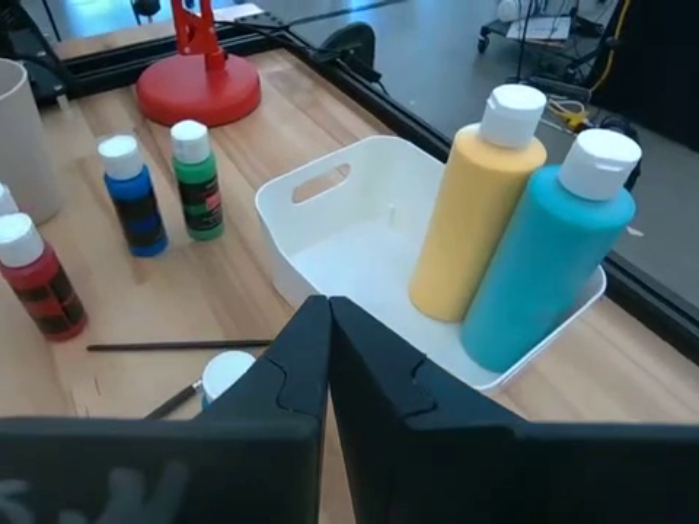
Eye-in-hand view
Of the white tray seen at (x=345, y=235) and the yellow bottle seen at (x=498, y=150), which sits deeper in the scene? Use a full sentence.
In this photo, of the white tray seen at (x=345, y=235) and the yellow bottle seen at (x=498, y=150), the more distant one is the white tray.
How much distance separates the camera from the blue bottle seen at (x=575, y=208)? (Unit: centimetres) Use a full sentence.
The distance from the camera to the blue bottle seen at (x=575, y=208) is 22.1 centimetres.
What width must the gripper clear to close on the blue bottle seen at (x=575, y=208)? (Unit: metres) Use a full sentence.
A gripper closing on the blue bottle seen at (x=575, y=208) needs an opening of about 0.049 metres.
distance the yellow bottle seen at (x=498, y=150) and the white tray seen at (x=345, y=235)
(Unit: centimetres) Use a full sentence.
The distance of the yellow bottle seen at (x=498, y=150) from the white tray seen at (x=345, y=235) is about 17.4 centimetres.
